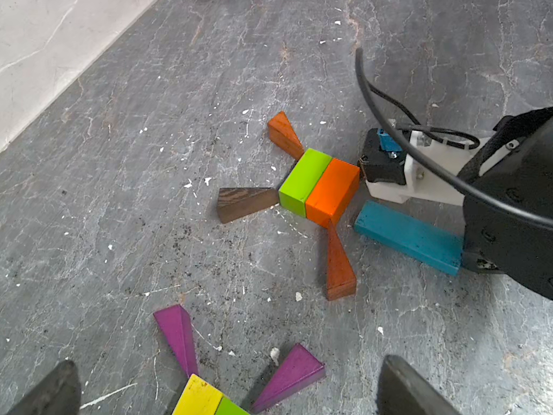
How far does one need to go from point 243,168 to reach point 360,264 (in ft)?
0.543

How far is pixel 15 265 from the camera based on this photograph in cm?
39.8

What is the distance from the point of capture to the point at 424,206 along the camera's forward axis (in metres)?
0.374

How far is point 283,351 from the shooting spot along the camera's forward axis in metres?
0.322

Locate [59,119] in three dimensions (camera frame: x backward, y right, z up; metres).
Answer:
(-0.525, -0.347, 0.131)

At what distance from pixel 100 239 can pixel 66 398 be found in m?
0.353

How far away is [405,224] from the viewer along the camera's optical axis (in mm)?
350

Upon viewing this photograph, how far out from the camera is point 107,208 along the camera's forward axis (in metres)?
0.422

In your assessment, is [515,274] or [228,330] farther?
[228,330]

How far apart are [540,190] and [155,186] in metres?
0.380

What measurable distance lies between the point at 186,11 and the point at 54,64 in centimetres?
25.2

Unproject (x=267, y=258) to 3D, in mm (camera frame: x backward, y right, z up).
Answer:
(-366, -11, -46)

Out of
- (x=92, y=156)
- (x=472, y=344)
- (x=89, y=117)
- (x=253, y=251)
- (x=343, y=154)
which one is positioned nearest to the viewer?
(x=472, y=344)

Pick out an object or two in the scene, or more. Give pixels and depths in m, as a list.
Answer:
- lime brick (304, 179): 0.372 m
- orange brick (333, 195): 0.358 m
- orange-brown wedge (338, 267): 0.321 m
- purple wedge (288, 376): 0.284 m
- dark brown wedge (247, 203): 0.378 m

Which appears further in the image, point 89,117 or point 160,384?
point 89,117

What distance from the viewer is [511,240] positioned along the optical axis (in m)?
0.162

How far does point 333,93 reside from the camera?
1.536 ft

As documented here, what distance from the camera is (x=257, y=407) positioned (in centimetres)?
27.8
